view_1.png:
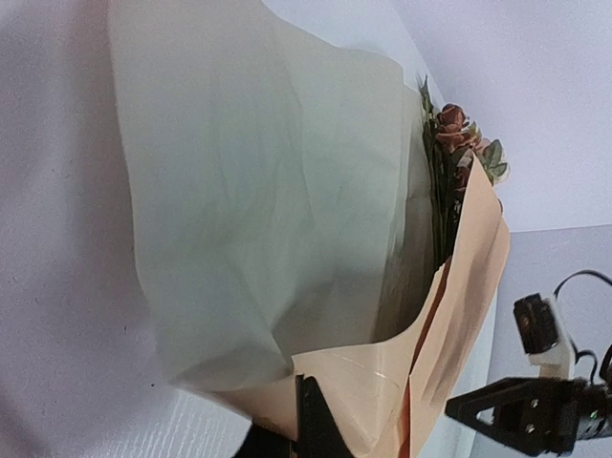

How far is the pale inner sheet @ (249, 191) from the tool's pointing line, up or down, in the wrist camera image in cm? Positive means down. -3
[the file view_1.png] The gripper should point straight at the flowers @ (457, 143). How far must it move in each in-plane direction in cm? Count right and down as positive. [19, -2]
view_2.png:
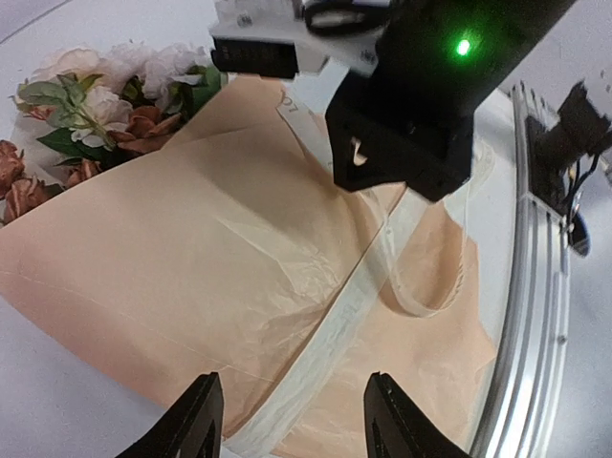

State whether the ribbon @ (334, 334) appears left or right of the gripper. right
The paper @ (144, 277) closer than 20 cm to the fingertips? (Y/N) Y
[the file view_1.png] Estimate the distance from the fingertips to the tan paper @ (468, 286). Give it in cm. 27
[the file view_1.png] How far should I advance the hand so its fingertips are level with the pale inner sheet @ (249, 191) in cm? 8
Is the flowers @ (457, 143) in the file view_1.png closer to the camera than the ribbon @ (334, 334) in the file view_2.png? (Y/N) N
